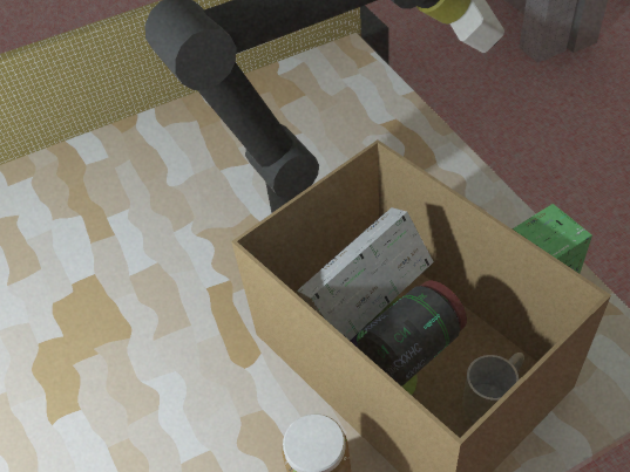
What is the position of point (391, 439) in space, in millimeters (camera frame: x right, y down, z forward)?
(94, 250, 888)

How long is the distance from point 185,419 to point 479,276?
17.88 inches

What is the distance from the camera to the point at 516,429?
2.893ft

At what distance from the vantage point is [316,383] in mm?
999

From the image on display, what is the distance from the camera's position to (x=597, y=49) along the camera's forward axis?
2.451 meters

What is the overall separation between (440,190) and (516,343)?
0.846ft

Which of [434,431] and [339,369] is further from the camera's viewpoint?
[339,369]

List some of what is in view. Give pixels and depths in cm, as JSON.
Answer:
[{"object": "box", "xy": [367, 273], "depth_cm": 93.1}, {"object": "jar", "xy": [413, 330], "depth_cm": 87.4}, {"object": "mug", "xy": [488, 382], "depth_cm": 99.7}]

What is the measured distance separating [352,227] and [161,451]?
419 millimetres

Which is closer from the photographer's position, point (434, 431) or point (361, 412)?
point (434, 431)

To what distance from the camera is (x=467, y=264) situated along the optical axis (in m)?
1.019

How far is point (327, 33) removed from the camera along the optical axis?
153.3cm

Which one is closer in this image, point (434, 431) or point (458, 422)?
point (434, 431)

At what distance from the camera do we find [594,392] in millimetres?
986

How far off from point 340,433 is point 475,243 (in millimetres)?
315

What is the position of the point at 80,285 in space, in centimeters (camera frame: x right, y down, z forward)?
(-37.6, 7.9, 118.3)

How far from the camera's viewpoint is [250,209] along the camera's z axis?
1260 mm

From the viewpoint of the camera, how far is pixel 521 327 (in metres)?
1.003
